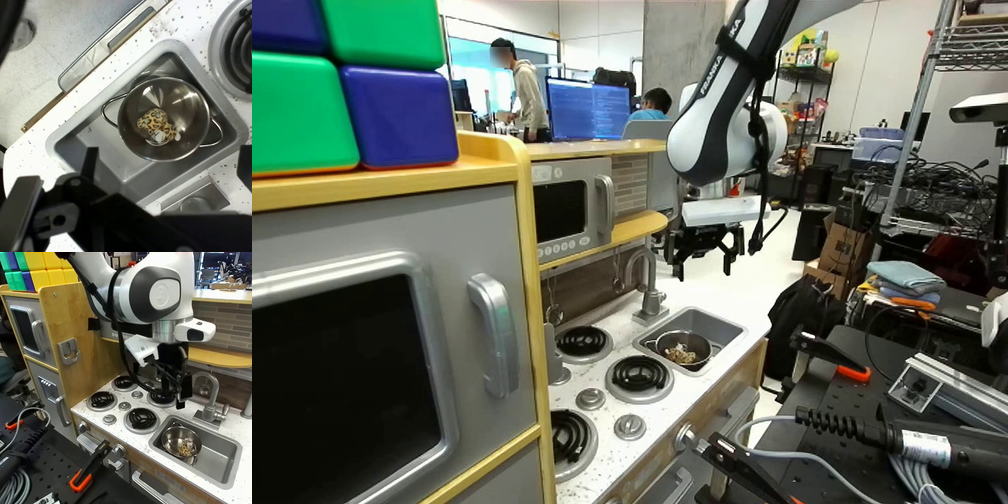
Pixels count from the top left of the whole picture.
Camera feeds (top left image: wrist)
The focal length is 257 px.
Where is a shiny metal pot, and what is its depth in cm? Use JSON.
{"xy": [190, 105], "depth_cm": 34.7}
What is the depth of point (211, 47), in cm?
29.6
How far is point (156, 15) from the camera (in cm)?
29.0
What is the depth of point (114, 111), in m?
0.380
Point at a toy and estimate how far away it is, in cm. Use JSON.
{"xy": [154, 119], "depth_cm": 36.7}
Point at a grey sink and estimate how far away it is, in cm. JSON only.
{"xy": [112, 154], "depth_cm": 42.7}
